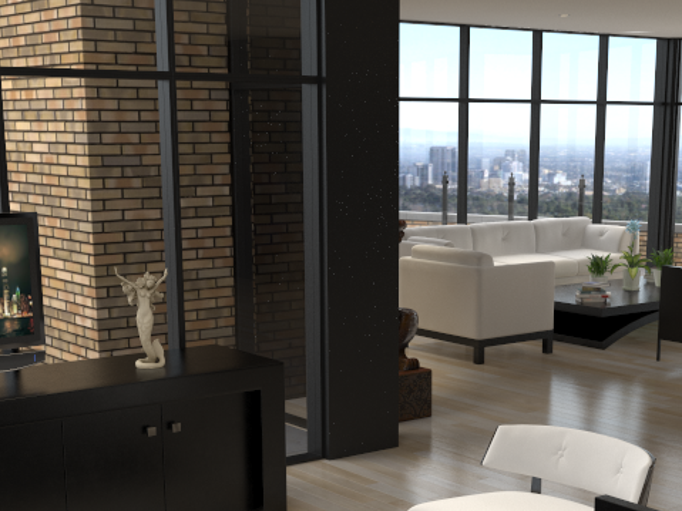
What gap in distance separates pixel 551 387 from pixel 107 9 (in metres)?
4.25

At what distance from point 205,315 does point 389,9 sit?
1.90 meters

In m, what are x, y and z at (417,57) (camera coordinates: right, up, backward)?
(0.73, 1.85, -12.20)

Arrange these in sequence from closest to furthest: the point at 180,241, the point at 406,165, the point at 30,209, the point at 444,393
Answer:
the point at 30,209
the point at 180,241
the point at 444,393
the point at 406,165

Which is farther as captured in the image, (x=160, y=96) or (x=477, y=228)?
(x=477, y=228)

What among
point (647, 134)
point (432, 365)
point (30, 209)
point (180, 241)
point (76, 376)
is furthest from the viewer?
point (647, 134)

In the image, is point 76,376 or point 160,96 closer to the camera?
point 76,376

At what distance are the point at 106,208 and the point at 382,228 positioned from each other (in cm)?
159

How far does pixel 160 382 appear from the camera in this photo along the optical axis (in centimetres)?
542

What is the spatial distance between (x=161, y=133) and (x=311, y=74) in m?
0.92

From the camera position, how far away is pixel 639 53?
46.0ft

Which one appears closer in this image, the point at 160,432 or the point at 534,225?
the point at 160,432

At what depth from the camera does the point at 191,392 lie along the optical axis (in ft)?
18.1

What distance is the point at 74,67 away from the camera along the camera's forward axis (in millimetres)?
5950

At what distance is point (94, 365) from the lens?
574 centimetres

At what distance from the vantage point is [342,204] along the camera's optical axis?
6768mm

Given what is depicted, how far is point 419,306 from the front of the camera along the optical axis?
1015 cm

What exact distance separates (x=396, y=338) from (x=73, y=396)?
2.35 meters

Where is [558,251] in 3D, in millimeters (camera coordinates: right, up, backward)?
(2226, 42, -12871)

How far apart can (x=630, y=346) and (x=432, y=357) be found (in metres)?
1.75

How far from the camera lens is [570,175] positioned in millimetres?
13551

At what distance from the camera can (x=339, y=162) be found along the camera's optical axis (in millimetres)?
6737

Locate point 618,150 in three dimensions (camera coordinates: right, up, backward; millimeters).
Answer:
(3054, 1149, -13960)
